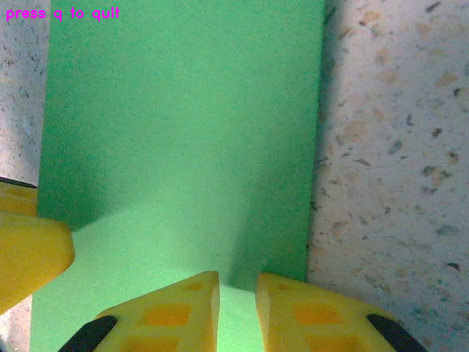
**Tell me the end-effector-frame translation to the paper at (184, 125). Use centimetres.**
1.7 cm left, 4.9 cm up and 1.6 cm forward

